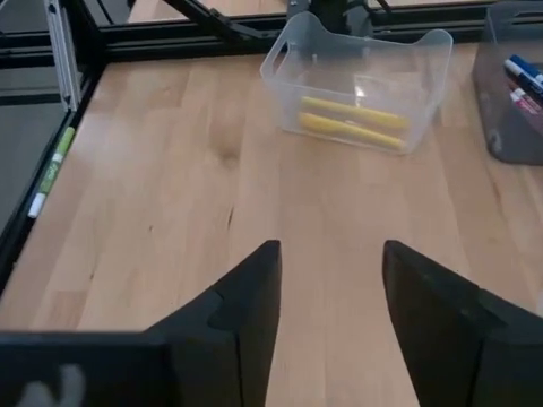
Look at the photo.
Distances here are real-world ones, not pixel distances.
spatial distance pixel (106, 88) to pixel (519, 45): 0.582 metres
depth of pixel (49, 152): 0.489 metres
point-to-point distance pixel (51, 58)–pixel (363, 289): 0.579 metres
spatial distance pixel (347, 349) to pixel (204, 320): 0.285 metres
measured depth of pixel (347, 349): 0.316 metres
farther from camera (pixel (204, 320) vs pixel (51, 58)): pixel (51, 58)
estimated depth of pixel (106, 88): 0.554 metres
